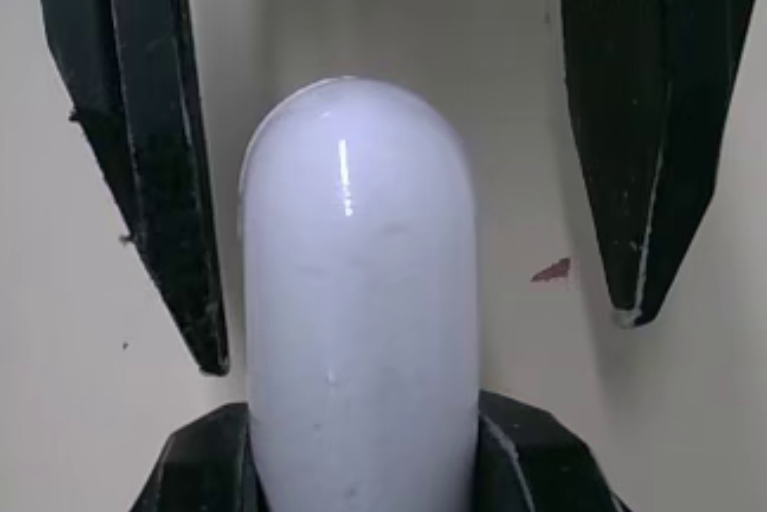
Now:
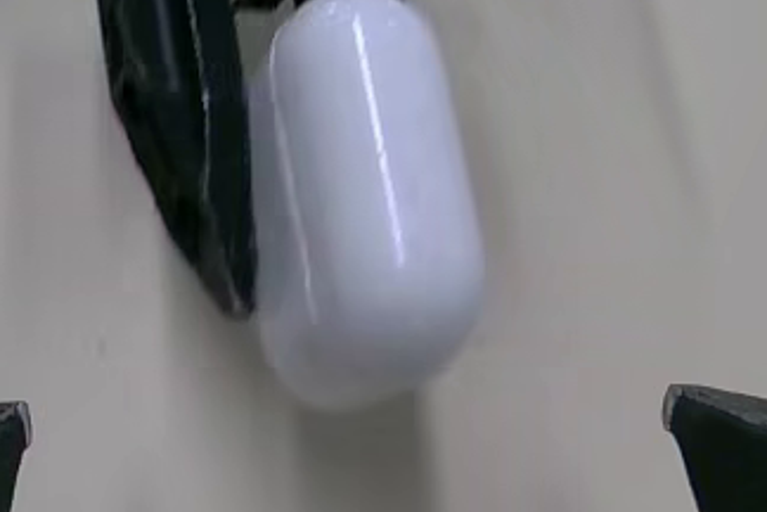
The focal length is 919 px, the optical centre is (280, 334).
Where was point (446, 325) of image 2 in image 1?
moved
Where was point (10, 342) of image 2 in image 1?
[4, 370]
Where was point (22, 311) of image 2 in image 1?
[16, 329]
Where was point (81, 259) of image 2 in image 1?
[85, 255]
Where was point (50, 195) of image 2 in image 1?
[43, 176]
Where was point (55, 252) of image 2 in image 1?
[52, 249]
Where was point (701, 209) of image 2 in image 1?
out of view
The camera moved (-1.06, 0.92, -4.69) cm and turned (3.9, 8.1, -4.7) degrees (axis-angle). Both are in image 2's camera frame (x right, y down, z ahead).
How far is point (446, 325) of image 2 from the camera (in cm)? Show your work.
In image 1: it moved, so can't triangulate
Depth ≈ 12.4 cm
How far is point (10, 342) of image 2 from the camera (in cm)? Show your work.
In image 1: (4, 370)
Lens distortion: small
With the camera's turn undone = (4, 370) rotated by (-3.9, -8.1, 4.7) degrees = (-151, 407)
Parallax in x = -151 - 10 = -161 px
Pixels from centre = -151 - 280 = -431 px
Depth = (focal length × move right - pixels from centre × move ahead) / parallax = (919 × (-1.06) - (-431) × (-4.69)) / (-161) = (-974.14 - 2021.39) / (-161) = -2995.53 / (-161) = 18.6 cm
